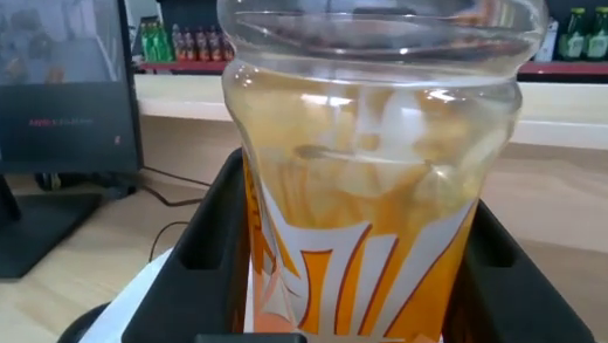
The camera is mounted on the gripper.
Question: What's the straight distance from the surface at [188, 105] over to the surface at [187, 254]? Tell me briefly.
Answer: Around 35.5 centimetres.

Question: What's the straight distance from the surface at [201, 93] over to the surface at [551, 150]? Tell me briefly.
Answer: Around 38.4 centimetres.

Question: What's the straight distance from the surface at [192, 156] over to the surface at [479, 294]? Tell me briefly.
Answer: Around 54.0 centimetres.

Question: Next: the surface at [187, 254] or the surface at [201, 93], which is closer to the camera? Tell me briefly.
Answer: The surface at [187, 254] is closer.

